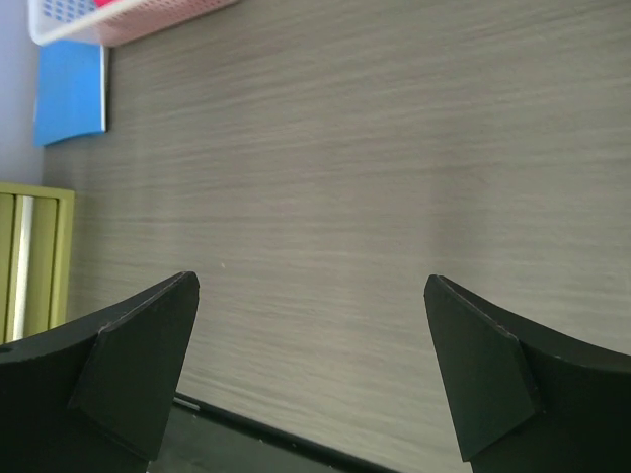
Between the spot at (500, 316) and the spot at (393, 459), the one that comes first in depth is the spot at (500, 316).
The camera is separated from the spot at (35, 364) by 7 cm.
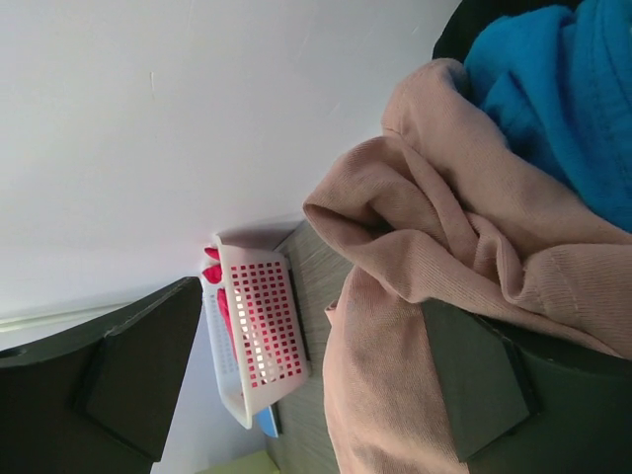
Between the spot at (312, 105) and the spot at (339, 191), the one that comes first in depth is the spot at (339, 191).
The camera is separated from the spot at (257, 357) by 51 cm.
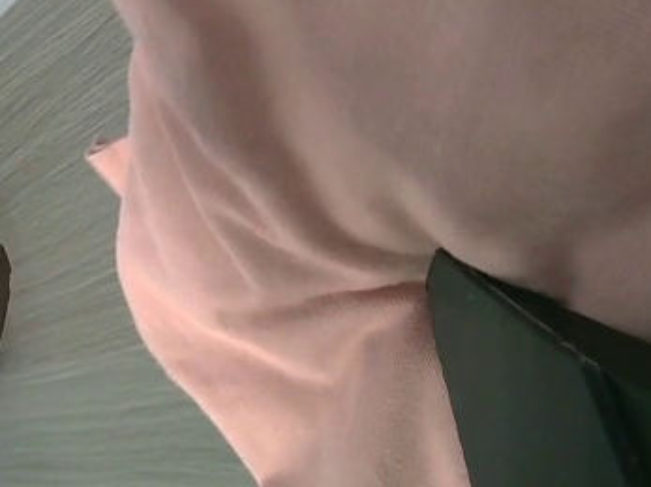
Between the spot at (293, 113) and the spot at (543, 347), the one that comes first in depth is the spot at (543, 347).
The camera is separated from the spot at (590, 51) by 11 cm.
